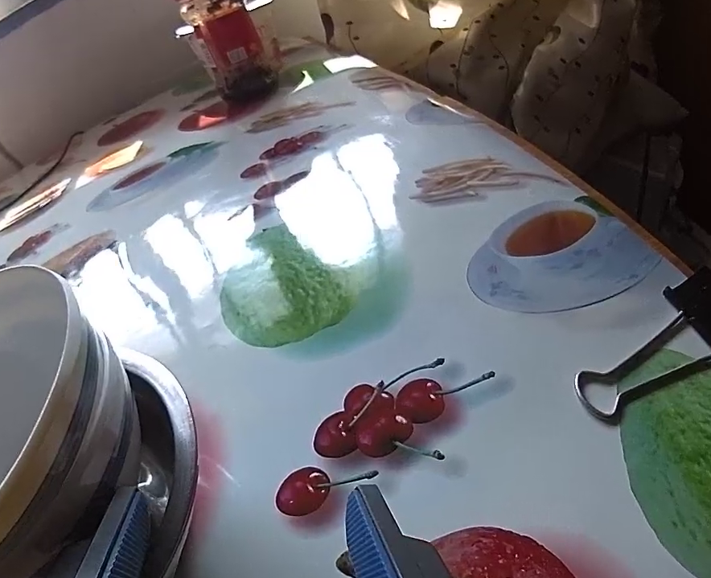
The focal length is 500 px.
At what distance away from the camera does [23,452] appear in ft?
0.25

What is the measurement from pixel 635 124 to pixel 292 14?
0.51 metres

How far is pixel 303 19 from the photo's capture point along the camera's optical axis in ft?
2.17

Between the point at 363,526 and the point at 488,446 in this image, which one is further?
the point at 488,446

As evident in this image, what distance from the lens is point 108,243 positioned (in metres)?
0.32

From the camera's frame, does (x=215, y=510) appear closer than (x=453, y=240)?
Yes

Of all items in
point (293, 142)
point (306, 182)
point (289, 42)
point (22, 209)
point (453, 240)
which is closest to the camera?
point (453, 240)

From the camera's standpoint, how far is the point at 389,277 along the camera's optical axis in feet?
0.73

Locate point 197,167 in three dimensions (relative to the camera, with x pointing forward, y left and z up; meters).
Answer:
(0.372, 0.121, 0.100)

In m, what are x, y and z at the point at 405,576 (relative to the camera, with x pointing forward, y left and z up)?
(0.078, -0.011, -0.051)

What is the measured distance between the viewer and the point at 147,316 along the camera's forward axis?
9.59 inches

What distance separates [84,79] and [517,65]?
0.58 metres

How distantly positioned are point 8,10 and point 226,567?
83.1 centimetres

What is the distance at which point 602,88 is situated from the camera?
1.583 feet

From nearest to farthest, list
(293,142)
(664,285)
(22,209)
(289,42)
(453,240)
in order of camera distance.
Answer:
(664,285) < (453,240) < (293,142) < (22,209) < (289,42)

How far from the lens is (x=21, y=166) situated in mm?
630

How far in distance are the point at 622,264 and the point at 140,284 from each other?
0.830 feet

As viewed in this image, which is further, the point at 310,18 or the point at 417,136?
the point at 310,18

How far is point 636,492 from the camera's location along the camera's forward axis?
0.416 feet

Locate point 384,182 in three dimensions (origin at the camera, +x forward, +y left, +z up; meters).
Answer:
(0.283, -0.018, 0.062)

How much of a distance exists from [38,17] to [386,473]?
0.74 m

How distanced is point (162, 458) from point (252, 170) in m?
0.25

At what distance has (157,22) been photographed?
0.60 metres
